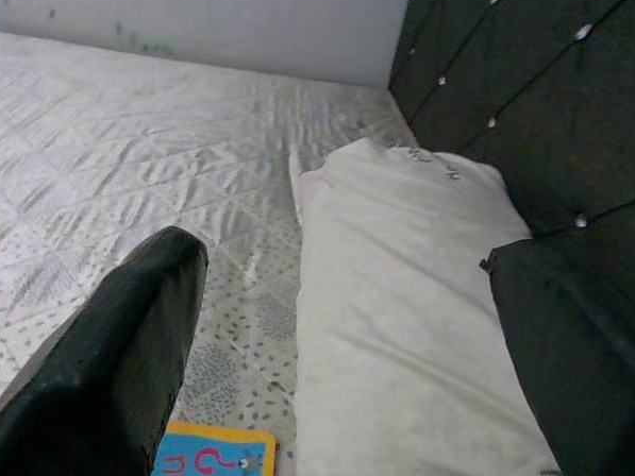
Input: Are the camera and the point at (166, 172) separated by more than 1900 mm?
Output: No
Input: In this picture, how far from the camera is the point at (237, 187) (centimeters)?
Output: Approximately 81.2 cm.
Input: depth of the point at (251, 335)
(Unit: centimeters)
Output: Estimated at 54.7 cm.
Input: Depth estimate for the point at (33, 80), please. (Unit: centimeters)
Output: Looks like 104.2 cm.
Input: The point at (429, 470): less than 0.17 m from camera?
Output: No
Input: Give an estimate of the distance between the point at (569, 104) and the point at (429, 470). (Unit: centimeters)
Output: Roughly 51.3 cm in a straight line.
